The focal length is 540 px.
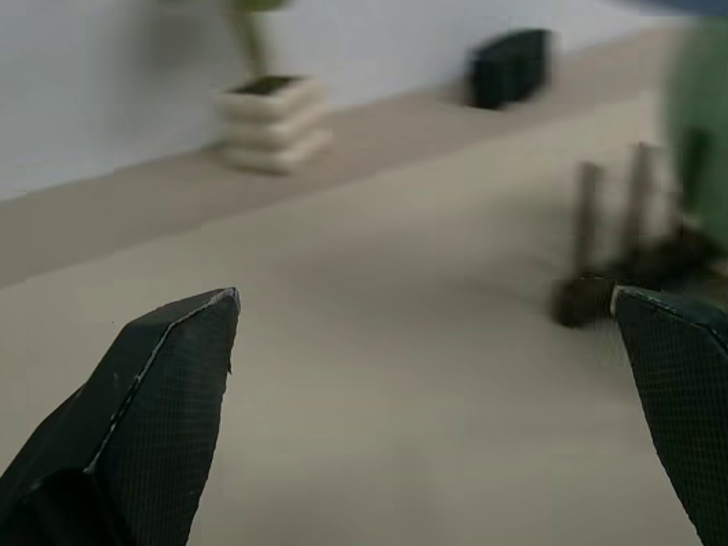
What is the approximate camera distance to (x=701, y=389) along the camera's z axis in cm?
7.4

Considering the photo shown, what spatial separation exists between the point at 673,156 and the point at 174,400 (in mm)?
324

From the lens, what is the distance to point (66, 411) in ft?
0.21

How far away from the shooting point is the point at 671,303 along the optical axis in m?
0.09

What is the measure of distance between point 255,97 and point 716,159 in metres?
0.39

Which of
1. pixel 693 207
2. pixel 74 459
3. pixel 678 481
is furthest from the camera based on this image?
pixel 693 207

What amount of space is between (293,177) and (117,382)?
0.48 m

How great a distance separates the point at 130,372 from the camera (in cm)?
6.7

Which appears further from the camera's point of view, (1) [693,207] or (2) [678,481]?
(1) [693,207]

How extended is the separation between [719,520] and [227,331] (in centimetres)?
8.1

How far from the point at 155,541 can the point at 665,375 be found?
0.08 metres

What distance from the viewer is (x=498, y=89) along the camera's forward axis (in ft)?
1.97

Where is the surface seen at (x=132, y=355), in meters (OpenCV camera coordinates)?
(-0.030, 0.011, 0.071)

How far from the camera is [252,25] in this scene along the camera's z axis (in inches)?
20.32

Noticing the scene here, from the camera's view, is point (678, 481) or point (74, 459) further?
point (678, 481)

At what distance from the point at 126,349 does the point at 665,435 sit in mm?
82

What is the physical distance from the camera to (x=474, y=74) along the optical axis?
60.8 cm

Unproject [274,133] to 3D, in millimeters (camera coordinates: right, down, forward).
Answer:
(-87, -136, 522)

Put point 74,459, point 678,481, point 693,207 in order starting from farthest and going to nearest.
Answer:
point 693,207
point 678,481
point 74,459

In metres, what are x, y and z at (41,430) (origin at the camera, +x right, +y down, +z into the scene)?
(-0.038, 0.018, 0.063)

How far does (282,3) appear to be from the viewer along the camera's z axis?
1.721 ft

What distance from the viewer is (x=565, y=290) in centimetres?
30.1
